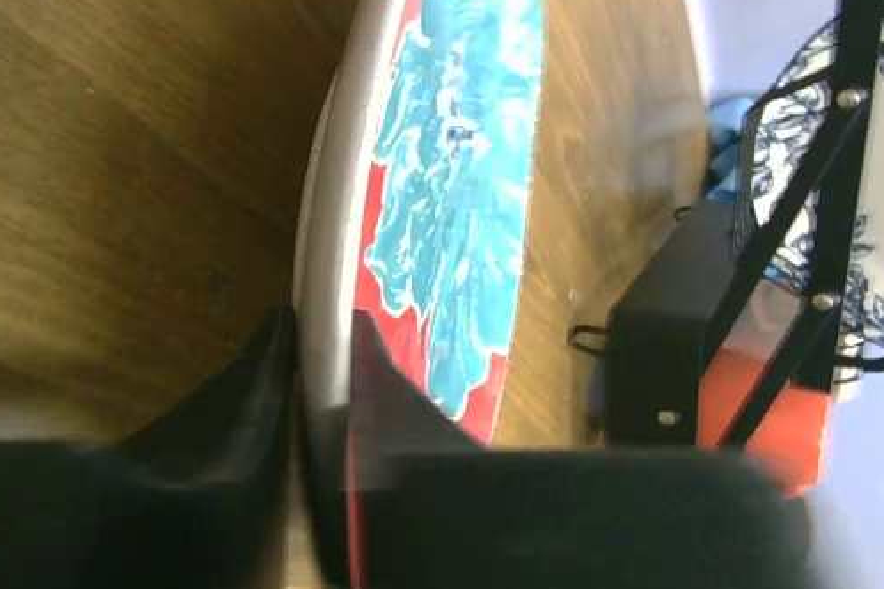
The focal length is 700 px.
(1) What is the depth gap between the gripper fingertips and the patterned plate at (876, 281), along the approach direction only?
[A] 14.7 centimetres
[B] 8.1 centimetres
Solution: A
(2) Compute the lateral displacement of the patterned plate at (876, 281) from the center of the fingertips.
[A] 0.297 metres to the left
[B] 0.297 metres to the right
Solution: B
